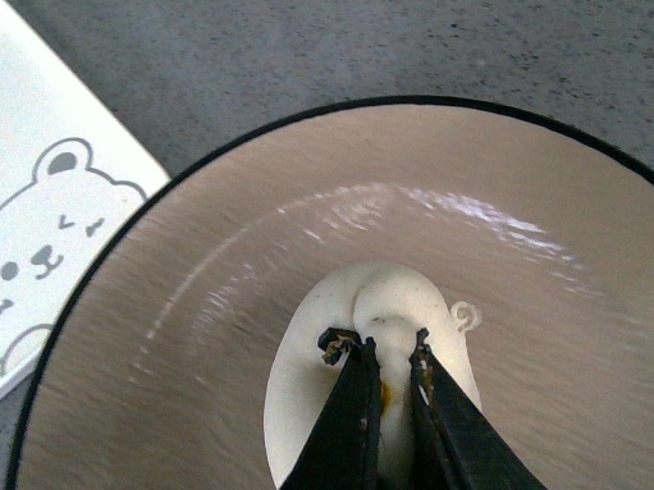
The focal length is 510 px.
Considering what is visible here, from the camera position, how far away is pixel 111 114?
27.7 cm

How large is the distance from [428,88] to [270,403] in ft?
0.57

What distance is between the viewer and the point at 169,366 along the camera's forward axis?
17.4cm

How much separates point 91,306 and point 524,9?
0.23 m

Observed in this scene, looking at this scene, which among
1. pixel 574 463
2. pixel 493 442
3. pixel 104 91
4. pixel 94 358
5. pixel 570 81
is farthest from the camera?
pixel 104 91

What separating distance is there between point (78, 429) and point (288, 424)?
89 mm

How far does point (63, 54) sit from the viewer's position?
12.39 inches

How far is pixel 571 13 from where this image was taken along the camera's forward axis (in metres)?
0.23

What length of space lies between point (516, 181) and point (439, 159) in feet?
0.09

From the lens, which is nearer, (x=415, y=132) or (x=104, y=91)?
(x=415, y=132)

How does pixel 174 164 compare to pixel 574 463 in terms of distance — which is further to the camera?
pixel 174 164

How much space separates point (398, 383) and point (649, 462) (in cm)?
9.2

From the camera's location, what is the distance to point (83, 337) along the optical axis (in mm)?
167

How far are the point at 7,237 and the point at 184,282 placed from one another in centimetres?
14.4

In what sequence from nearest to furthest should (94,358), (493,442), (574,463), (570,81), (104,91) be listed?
(493,442) < (574,463) < (94,358) < (570,81) < (104,91)

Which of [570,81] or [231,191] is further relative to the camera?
[570,81]

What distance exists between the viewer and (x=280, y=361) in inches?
4.36

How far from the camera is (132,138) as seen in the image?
0.27m

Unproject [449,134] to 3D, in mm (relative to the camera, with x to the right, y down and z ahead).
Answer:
(40, -36, 166)

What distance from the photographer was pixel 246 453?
6.38 inches

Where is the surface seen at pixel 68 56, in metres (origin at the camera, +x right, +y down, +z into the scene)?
(-0.157, -0.114, 0.313)

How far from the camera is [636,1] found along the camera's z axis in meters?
0.23

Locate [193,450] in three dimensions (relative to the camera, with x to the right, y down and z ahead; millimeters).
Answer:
(-43, 66, 163)
